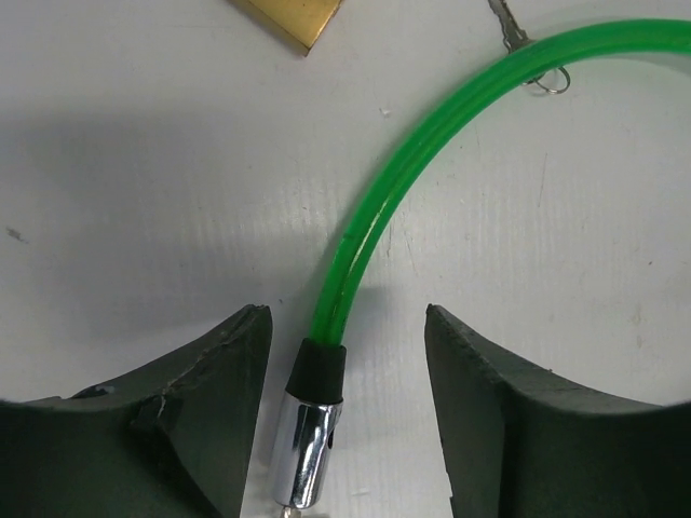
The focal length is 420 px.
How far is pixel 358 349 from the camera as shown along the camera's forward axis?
172 mm

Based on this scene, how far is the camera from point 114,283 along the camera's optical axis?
0.474 ft

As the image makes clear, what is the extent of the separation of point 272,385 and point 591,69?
0.20 metres

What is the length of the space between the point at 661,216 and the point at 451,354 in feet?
0.56

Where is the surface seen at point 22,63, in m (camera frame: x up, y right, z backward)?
(0.062, -0.101, -0.131)

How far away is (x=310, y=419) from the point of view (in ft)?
0.51

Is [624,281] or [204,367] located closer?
[204,367]

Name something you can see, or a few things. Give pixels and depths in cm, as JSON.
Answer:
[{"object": "chrome barrel", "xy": [306, 459], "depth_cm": 15.7}]

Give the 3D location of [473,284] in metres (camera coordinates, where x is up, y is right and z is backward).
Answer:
(-0.009, 0.055, -0.183)

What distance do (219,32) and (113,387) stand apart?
0.12 metres

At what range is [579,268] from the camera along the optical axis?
0.650ft

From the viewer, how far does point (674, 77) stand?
202mm

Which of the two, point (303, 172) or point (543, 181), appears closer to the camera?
point (303, 172)

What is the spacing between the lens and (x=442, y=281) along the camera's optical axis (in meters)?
0.18

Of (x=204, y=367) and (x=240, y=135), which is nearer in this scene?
(x=204, y=367)

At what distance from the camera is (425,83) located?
167 millimetres

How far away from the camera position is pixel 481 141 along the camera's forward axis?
0.18m

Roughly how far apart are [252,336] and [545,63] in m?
0.16
